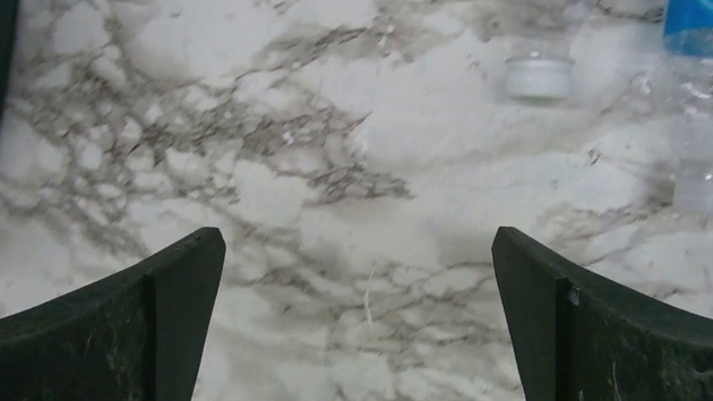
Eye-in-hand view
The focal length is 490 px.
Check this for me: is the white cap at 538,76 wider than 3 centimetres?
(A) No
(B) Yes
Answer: (A)
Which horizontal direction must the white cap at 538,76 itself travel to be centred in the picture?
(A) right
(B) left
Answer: (B)
